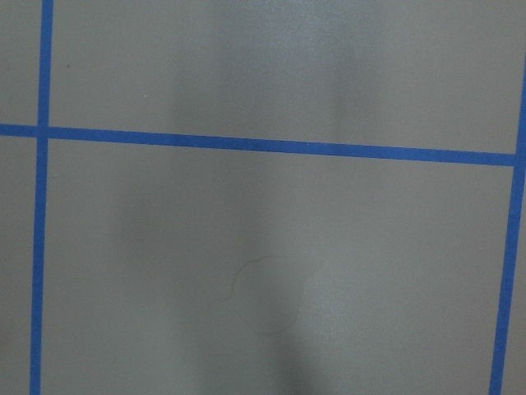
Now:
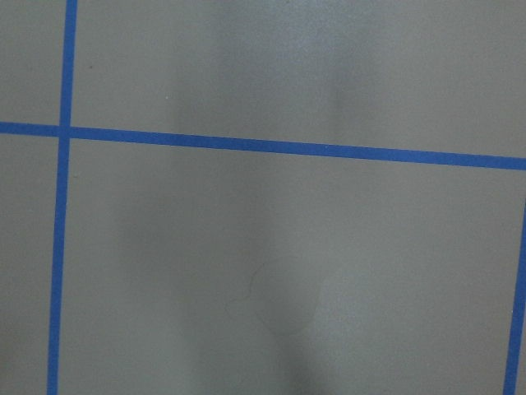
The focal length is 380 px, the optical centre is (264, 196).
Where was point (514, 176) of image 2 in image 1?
[498, 172]
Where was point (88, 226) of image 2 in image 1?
[68, 227]
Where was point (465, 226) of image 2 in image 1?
[449, 223]
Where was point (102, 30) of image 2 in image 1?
[79, 28]
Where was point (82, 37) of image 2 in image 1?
[59, 35]
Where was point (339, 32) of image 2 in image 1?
[319, 27]
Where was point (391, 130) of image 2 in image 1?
[373, 126]
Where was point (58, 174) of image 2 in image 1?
[37, 174]
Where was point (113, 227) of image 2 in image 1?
[93, 228]
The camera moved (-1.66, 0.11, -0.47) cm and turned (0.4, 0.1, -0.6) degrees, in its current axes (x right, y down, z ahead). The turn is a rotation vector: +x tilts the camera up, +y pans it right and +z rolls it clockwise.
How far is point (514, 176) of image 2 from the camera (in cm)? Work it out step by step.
In image 1: (498, 172)
Lens distortion: small
Corrected for the turn = (498, 172) rotated by (-0.4, -0.1, 0.6) degrees = (497, 177)
Parallax in x = 497 - 514 = -17 px
Pixels from centre = 497 - 264 = 233 px
Depth = (focal length × move right - pixels from centre × move ahead) / parallax = (380 × (-1.66) - 233 × (-0.47)) / (-17) = (-630.8 - (-109.51)) / (-17) = -521.29 / (-17) = 30.7 cm
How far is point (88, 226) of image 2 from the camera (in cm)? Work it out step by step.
In image 1: (68, 227)
Lens distortion: small
Corrected for the turn = (68, 227) rotated by (-0.4, -0.1, 0.6) degrees = (67, 228)
Parallax in x = 67 - 88 = -21 px
Pixels from centre = 67 - 264 = -197 px
Depth = (focal length × move right - pixels from centre × move ahead) / parallax = (380 × (-1.66) - (-197) × (-0.47)) / (-21) = (-630.8 - 92.59) / (-21) = -723.39 / (-21) = 34.4 cm
